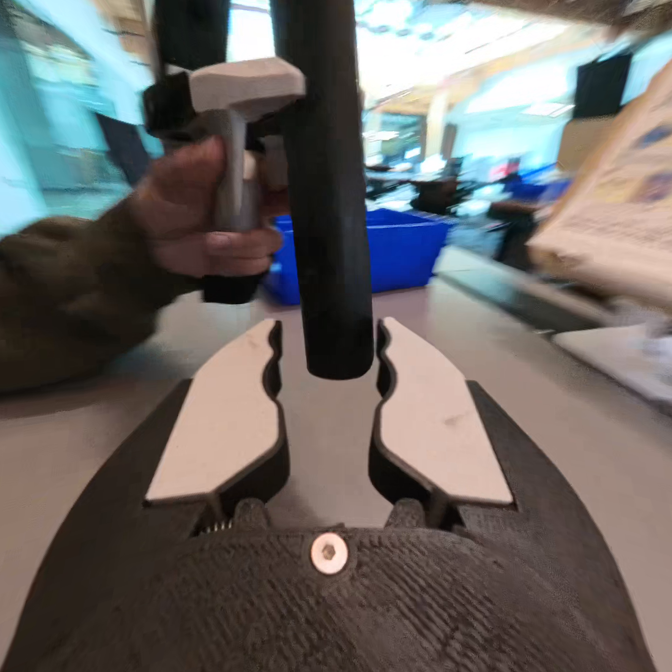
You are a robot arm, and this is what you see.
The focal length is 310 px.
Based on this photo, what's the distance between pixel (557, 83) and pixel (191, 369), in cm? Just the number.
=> 701.5
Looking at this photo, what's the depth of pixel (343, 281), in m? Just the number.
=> 0.129
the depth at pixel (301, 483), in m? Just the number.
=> 0.192
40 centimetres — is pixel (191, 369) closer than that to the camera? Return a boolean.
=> True
